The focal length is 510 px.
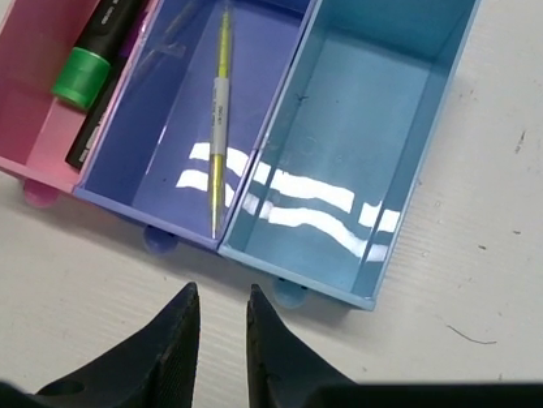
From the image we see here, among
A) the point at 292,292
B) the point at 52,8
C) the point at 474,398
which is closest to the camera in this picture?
the point at 474,398

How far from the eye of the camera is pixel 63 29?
0.309 metres

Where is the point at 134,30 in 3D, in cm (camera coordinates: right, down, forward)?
(-8.7, -10.9, 32.5)

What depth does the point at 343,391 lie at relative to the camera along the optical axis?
33 mm

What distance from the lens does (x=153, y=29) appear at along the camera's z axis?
258 millimetres

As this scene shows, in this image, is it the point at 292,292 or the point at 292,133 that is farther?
the point at 292,133

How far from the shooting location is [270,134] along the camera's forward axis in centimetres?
24.6

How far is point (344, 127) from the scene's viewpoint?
0.315 m

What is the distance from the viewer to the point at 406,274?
0.981ft

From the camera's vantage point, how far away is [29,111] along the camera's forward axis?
30.1 cm

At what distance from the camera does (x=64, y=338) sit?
295 millimetres

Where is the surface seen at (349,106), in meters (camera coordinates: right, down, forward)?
(0.047, -0.059, 0.317)

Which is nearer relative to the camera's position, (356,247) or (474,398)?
(474,398)

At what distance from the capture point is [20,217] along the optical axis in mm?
311

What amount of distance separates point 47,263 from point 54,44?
0.132 m

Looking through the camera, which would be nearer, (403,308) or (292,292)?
(292,292)

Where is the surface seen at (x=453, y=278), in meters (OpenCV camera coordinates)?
(0.105, 0.043, 0.298)

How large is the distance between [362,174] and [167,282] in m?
0.133

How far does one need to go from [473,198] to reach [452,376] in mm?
103

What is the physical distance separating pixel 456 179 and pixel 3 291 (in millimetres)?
283

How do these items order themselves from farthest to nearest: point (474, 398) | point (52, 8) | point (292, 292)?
point (52, 8) → point (292, 292) → point (474, 398)

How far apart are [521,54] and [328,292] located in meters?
0.209

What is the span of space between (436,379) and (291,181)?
0.141 metres
